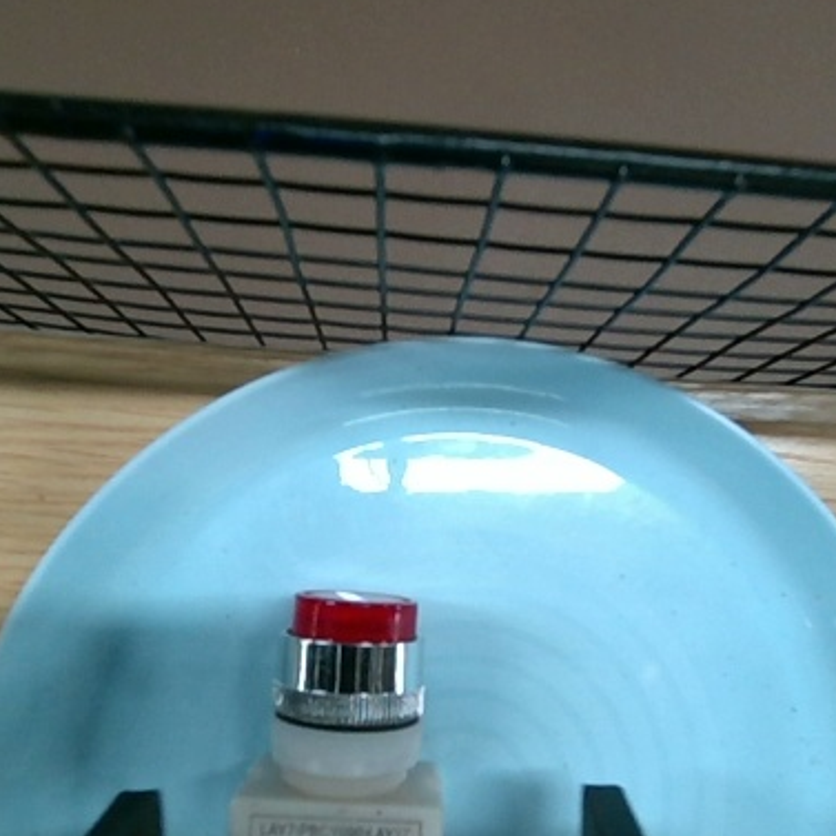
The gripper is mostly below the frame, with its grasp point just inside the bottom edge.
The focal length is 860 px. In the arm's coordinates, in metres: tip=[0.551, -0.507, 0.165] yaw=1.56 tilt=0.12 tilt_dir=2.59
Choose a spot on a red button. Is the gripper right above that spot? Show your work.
Red button: pixel (344, 810)
Spot straight below the gripper: (374, 820)
Error right in the picture ≈ -0.005 m
Error up in the picture ≈ 0.008 m
Picture right, in the arm's axes = (cos(yaw), sin(yaw)) = (cos(1.56), sin(1.56)) = (0.011, 1.000)
Picture up, in the arm's axes = (-sin(yaw), cos(yaw)) = (-1.000, 0.011)
Move = error right · picture right + error up · picture up = -0.005 · (0.011, 1.000) + 0.008 · (-1.000, 0.011) = (-0.008, -0.005) m
New position = tip + move = (0.551, -0.507) + (-0.008, -0.005) = (0.543, -0.512) m
Length of the move = √((-0.008)² + (-0.005)²) = 0.009 m
Lined up (within 0.02 m)? 0.009 < 0.02, so yes
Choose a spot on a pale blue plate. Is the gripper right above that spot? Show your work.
Pale blue plate: pixel (710, 686)
Spot straight below the gripper: (374, 820)
Error right in the picture ≈ 0.071 m
Error up in the picture ≈ 0.022 m
Picture right, in the arm's axes = (cos(yaw), sin(yaw)) = (cos(1.56), sin(1.56)) = (0.011, 1.000)
Picture up, in the arm's axes = (-sin(yaw), cos(yaw)) = (-1.000, 0.011)
Move = error right · picture right + error up · picture up = 0.071 · (0.011, 1.000) + 0.022 · (-1.000, 0.011) = (-0.021, 0.071) m
New position = tip + move = (0.551, -0.507) + (-0.021, 0.071) = (0.530, -0.436) m
Length of the move = √((-0.021)² + 0.071²) = 0.074 m
Lined up (within 0.02 m)? 0.074 ≥ 0.02, so no
